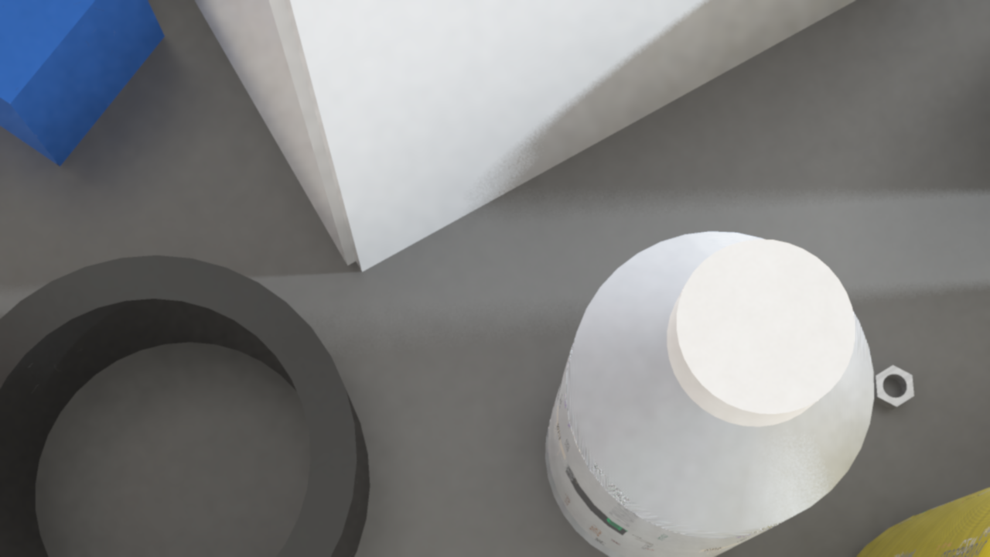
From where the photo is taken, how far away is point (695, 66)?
1.331 ft

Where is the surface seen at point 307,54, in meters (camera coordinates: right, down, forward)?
(-0.033, -0.039, 0.268)

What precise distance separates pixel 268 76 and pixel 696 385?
4.99 inches

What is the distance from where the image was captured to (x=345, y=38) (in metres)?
0.271

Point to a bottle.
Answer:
(708, 397)

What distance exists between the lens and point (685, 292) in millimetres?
256

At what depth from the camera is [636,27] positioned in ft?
1.152

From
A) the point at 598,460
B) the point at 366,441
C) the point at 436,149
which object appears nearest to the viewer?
the point at 598,460

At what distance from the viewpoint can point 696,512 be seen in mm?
288

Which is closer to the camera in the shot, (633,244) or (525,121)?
(525,121)

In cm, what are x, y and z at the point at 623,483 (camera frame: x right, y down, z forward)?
(2.5, 3.9, 29.2)

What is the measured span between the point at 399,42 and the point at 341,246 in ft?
0.381

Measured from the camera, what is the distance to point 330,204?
359mm

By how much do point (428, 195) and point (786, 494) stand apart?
0.134m

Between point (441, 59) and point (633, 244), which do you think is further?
point (633, 244)

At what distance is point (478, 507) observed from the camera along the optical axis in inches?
15.55

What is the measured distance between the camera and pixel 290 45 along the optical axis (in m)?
0.270

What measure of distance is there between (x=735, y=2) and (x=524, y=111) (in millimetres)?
60
